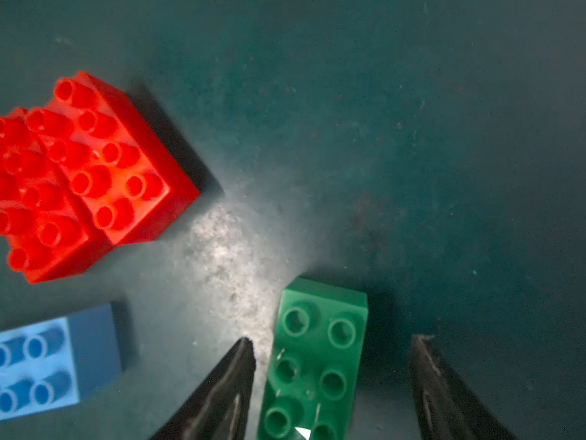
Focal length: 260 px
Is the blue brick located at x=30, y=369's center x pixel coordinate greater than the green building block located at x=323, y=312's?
no
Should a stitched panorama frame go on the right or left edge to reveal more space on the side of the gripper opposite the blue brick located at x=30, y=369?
right
